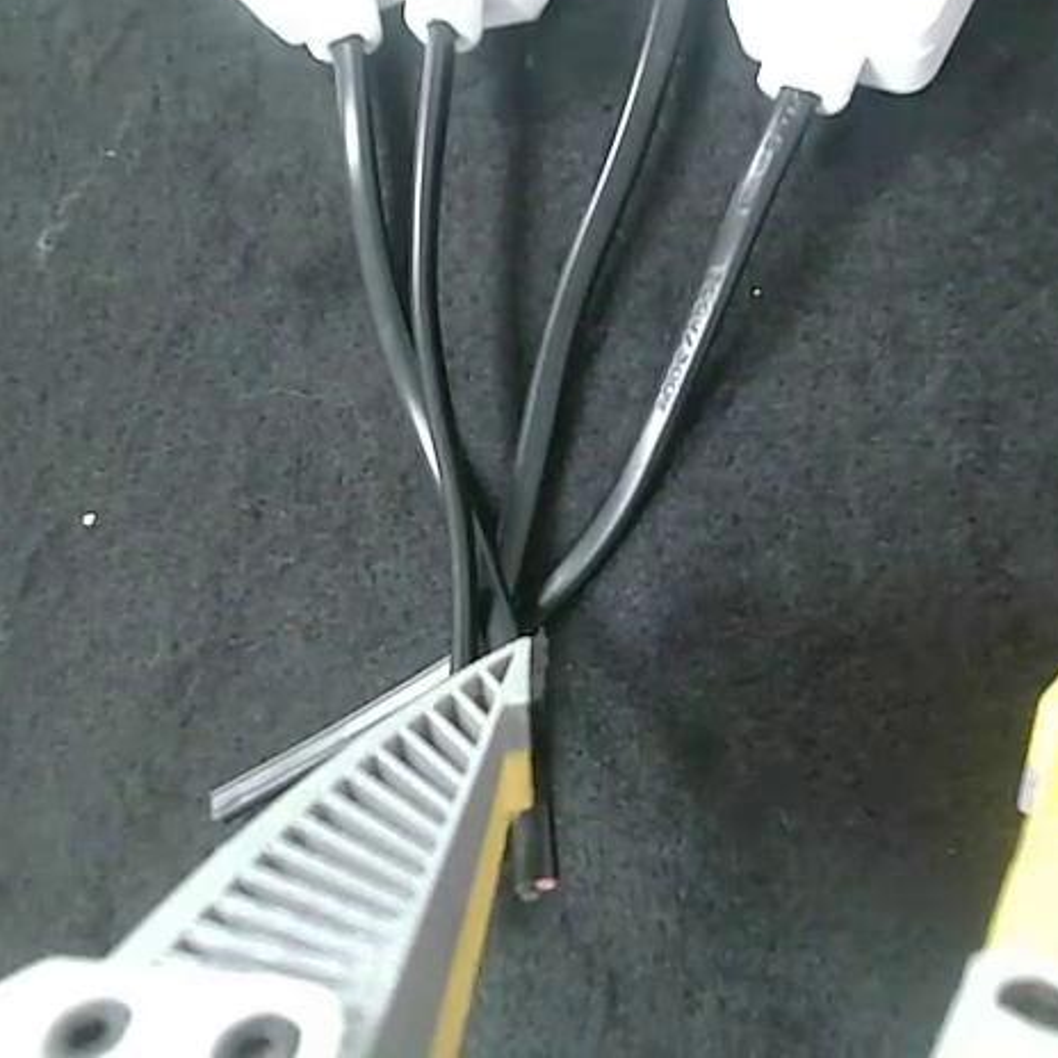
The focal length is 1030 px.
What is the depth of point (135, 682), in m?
0.172
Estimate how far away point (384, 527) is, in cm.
16.2
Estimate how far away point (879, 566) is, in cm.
13.8
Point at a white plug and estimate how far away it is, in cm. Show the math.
Position in the image: (826, 30)
Edges: (739, 38), (954, 38)
Size in pixels = 954 − 739 = 215 px
True size ≈ 2.7 cm
Distance from the camera = focal length × true size / size in pixels = 1030 × 2.7 / 215 = 12.9 cm
